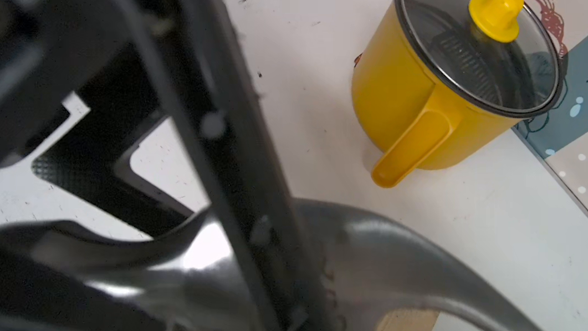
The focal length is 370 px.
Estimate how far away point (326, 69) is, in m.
0.427
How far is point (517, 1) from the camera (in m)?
0.303
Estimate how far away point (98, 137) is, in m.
0.103
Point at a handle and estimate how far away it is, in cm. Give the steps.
Location: (438, 120)
Edge pixels: (385, 187), (455, 94)
Size in pixels = √((455 - 385)² + (187 - 94)²) = 116 px
Real size ≈ 9.7 cm
Distance = focal length · real size / size in pixels = 370 · 9.7 / 116 = 30.9 cm
